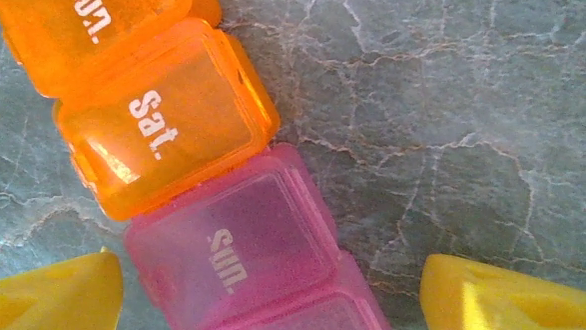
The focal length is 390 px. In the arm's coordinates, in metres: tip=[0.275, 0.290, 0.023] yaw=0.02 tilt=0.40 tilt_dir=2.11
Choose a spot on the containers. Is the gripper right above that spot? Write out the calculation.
Containers: pixel (208, 188)
Where the gripper would land: (272, 271)
Offset right in the picture ≈ -0.010 m
Offset up in the picture ≈ 0.024 m
Picture right, in the arm's axes = (cos(yaw), sin(yaw)) = (cos(0.02), sin(0.02)) = (1.000, 0.020)
Picture up, in the arm's axes = (-sin(yaw), cos(yaw)) = (-0.020, 1.000)
Move = offset right * picture right + offset up * picture up = -0.010 * (1.000, 0.020) + 0.024 * (-0.020, 1.000) = (-0.010, 0.024) m
New position = tip + move = (0.275, 0.290) + (-0.010, 0.024) = (0.265, 0.314) m
Length of the move = sqrt((-0.010)^2 + 0.024^2) = 0.026 m
Lined up (within 0.02 m)? 0.026 >= 0.02, so no
